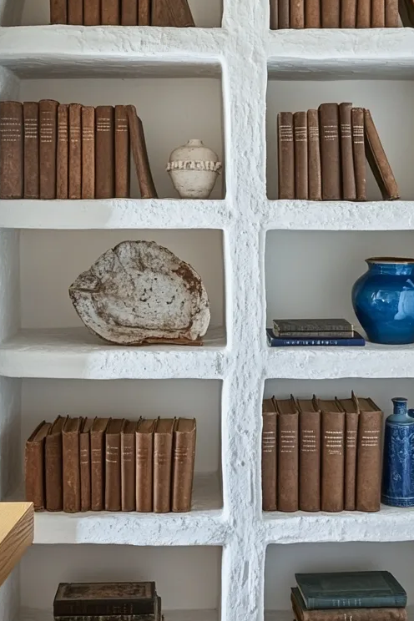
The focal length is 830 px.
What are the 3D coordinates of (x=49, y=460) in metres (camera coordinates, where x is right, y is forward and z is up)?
(-0.43, 2.34, -0.41)

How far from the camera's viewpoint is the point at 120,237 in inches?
102

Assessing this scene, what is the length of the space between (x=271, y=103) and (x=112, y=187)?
61 centimetres

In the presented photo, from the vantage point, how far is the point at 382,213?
227 centimetres

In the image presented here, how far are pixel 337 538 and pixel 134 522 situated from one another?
0.55 metres

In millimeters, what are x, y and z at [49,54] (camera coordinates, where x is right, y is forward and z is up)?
(-426, 2200, 691)

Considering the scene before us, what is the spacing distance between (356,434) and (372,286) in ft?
1.36

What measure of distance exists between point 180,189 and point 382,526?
107 centimetres

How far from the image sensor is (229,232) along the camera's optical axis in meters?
2.24

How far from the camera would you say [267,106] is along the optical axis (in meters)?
2.59

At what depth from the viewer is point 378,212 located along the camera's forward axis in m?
2.26

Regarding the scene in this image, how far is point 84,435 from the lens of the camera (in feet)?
7.67

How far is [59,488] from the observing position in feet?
7.73

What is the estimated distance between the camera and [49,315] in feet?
8.67

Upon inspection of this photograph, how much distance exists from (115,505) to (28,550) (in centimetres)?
43

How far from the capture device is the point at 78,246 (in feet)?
8.56

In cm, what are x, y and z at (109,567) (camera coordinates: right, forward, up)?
(-30, 267, -79)

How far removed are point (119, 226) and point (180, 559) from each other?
1.10 metres
